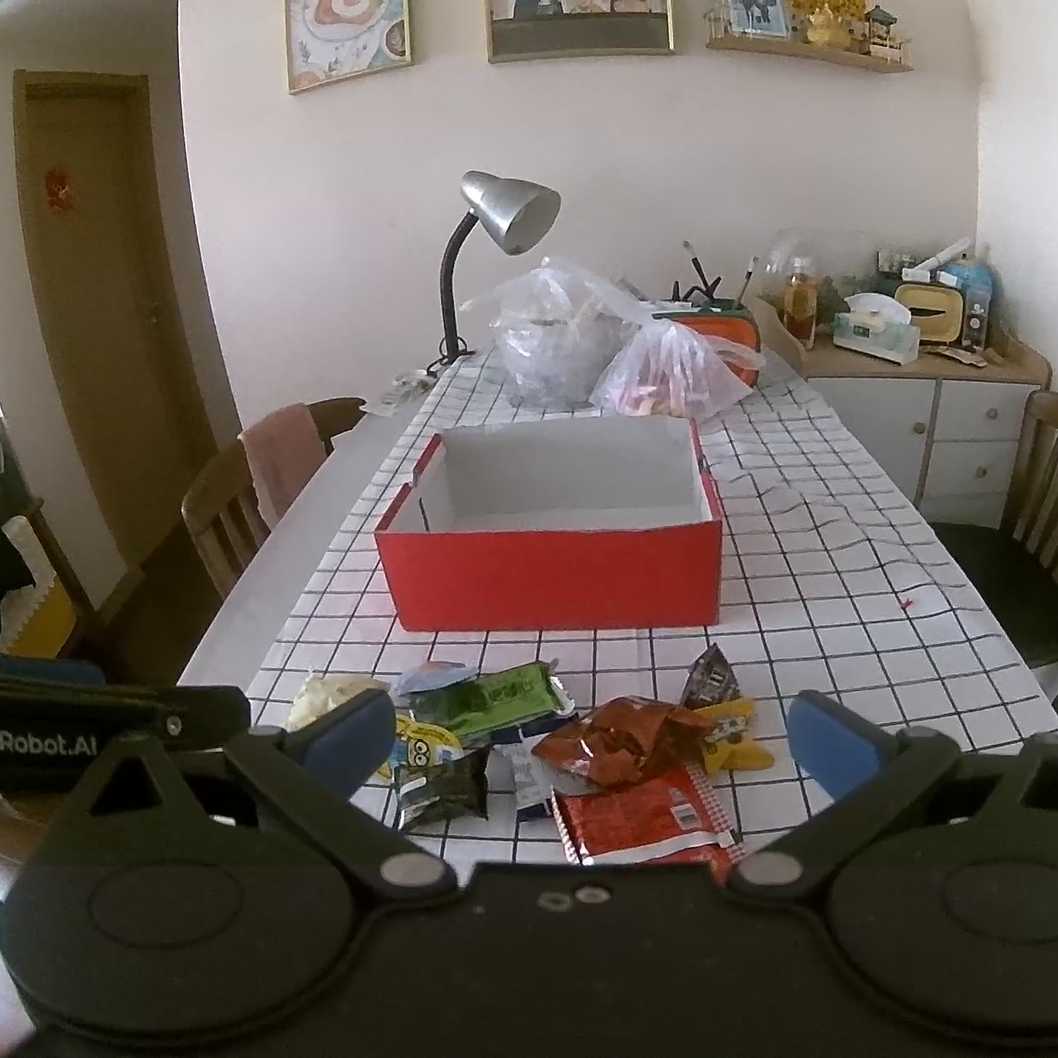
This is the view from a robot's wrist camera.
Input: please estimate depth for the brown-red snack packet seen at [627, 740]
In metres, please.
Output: 0.342 m
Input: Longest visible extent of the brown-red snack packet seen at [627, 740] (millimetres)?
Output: 88 mm
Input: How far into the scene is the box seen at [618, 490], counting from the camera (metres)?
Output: 0.651 m
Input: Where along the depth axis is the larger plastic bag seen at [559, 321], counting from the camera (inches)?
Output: 34.8 in
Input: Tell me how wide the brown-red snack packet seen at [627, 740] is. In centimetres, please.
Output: 5.2 cm
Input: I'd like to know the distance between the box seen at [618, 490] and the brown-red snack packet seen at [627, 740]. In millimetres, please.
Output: 356 mm
